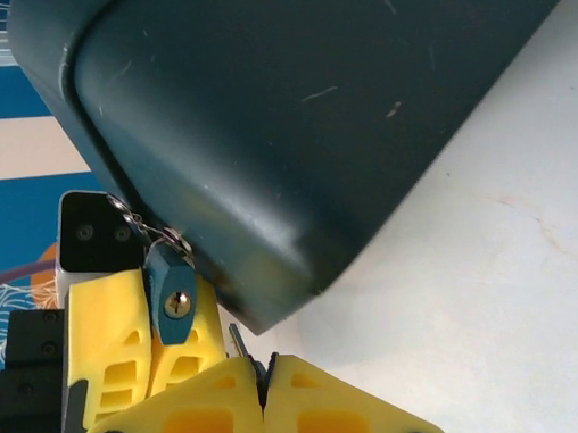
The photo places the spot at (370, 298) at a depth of 12 inches.
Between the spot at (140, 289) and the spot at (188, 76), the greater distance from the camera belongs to the spot at (140, 289).
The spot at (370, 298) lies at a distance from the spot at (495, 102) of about 6 inches.
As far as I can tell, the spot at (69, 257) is 8 inches from the camera.
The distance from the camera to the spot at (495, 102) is 7 inches.
